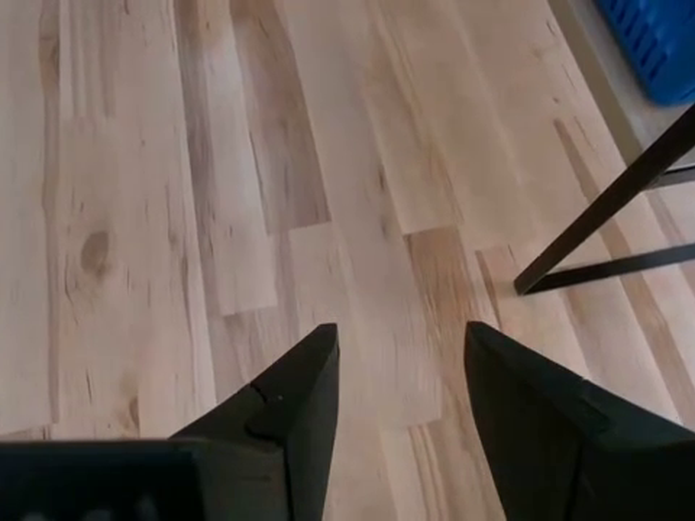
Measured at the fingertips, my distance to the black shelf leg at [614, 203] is 13.0 centimeters.
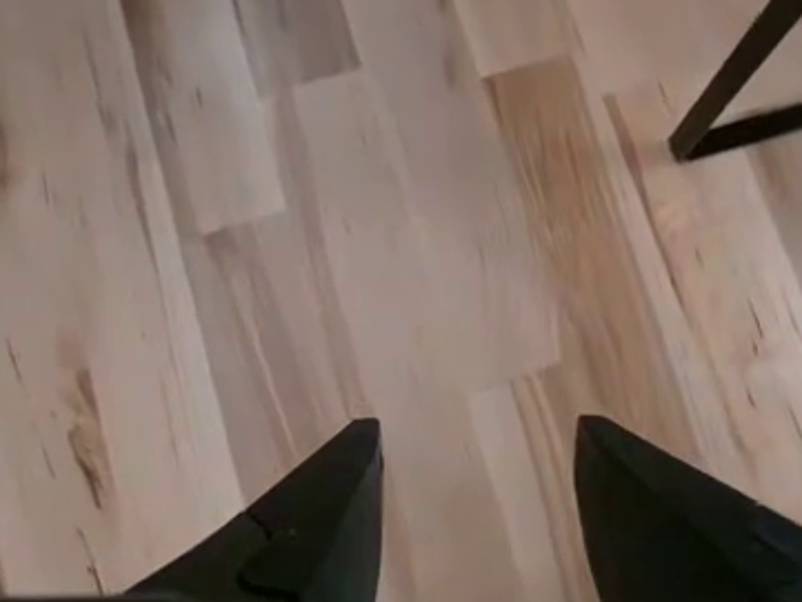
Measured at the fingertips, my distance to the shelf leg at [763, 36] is 16.3 centimeters.
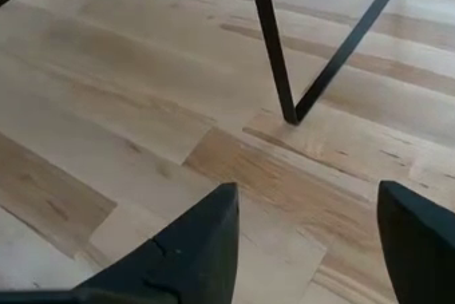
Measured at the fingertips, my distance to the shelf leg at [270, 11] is 15.0 centimeters.
